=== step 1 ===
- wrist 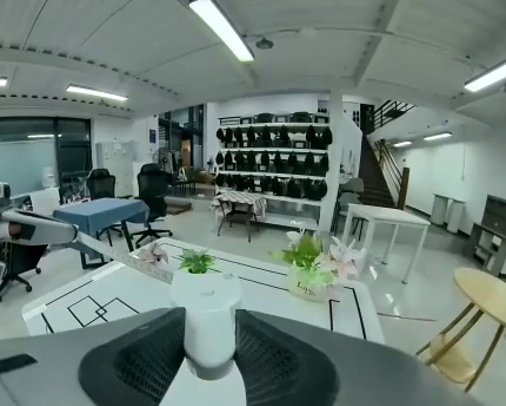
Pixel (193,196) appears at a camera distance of 15.9 ft.
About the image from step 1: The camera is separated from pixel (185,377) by 0.7 ft.
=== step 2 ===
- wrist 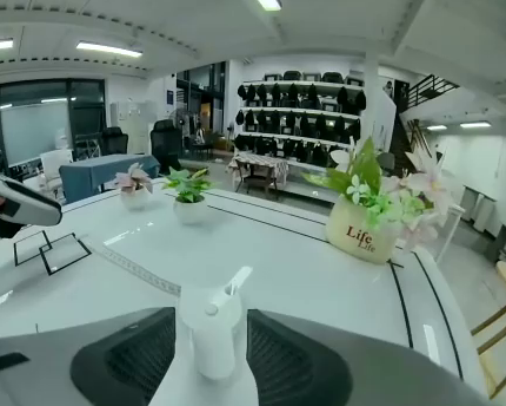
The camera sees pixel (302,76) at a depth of 8.5 ft.
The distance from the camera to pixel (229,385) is 0.3 ft.
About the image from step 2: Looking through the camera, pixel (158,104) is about 14.0 ft away.
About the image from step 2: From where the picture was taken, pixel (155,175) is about 5.5 ft away.
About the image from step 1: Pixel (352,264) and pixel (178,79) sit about 13.3 ft from each other.
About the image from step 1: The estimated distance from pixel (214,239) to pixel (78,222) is 6.3 ft.
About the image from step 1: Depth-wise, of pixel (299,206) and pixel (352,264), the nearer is pixel (352,264).
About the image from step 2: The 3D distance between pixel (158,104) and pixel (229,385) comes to 18.8 ft.
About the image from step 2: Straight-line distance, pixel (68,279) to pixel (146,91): 18.5 ft.
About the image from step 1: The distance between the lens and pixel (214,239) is 8.9 ft.
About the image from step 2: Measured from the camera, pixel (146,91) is 13.0 ft away.
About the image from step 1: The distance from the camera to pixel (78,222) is 3.5 ft.
